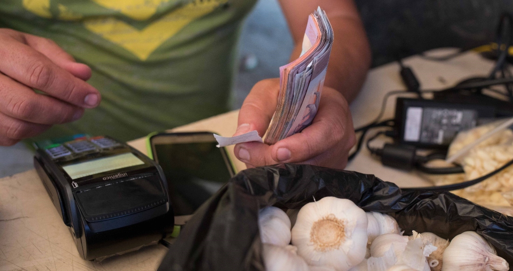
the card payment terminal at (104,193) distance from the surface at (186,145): 174 millimeters.
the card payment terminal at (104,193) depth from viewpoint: 450 millimeters.
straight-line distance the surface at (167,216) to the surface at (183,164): 127 millimeters.
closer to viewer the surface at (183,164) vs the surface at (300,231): The surface at (300,231).
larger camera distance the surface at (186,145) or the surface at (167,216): The surface at (186,145).
